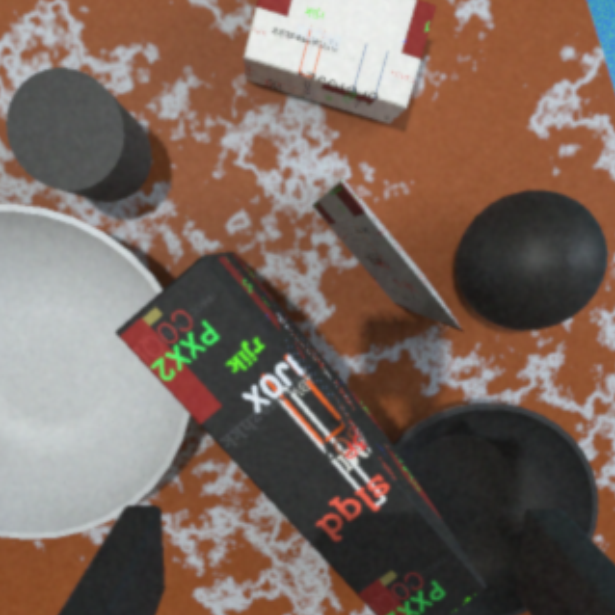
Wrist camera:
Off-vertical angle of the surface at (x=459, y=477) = 90 degrees
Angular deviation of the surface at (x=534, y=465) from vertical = 44 degrees
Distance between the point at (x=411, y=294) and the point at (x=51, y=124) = 16 centimetres
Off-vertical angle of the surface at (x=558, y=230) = 64 degrees
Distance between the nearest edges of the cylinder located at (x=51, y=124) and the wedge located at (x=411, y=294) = 8 centimetres
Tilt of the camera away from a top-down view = 8 degrees
